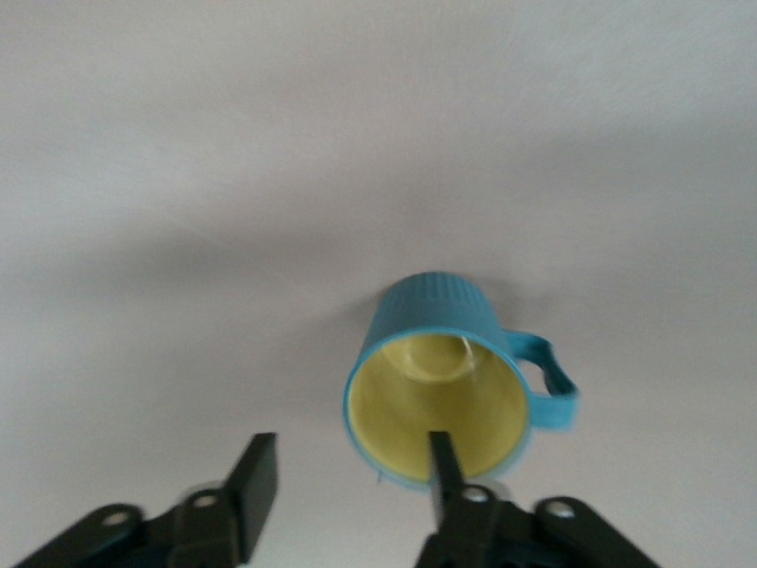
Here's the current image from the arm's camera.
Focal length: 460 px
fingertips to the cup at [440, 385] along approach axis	0.12 meters.
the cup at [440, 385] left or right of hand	Right.
